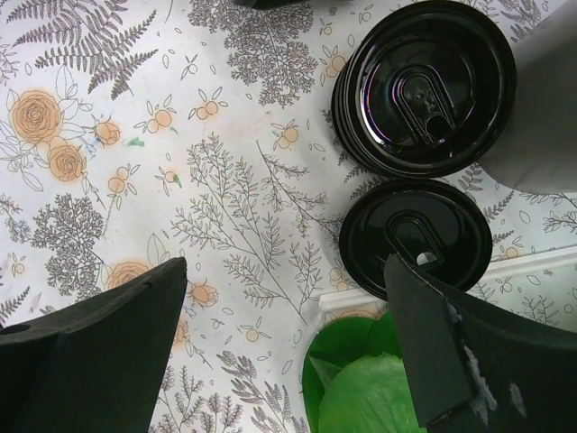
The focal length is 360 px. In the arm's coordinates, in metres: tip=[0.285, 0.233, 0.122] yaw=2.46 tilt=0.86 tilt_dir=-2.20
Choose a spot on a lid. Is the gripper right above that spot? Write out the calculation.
Lid: at (425, 221)
Where the gripper would land: (295, 244)
Gap right in the image ~ 0.086 m
Gap up in the image ~ 0.017 m
Image right, in the arm's axes = (cos(yaw), sin(yaw)) = (cos(2.46), sin(2.46)) = (-0.777, 0.630)
Image up, in the arm's axes = (-sin(yaw), cos(yaw)) = (-0.630, -0.777)
Move = gap right * image right + gap up * image up = 0.086 * (-0.777, 0.630) + 0.017 * (-0.630, -0.777) = (-0.078, 0.041) m
Target = tip + move = (0.285, 0.233) + (-0.078, 0.041) = (0.207, 0.274) m
Distance to move = sqrt((-0.078)**2 + 0.041**2) = 0.088 m
Lined up (within 0.02 m)? 0.088 >= 0.02, so no
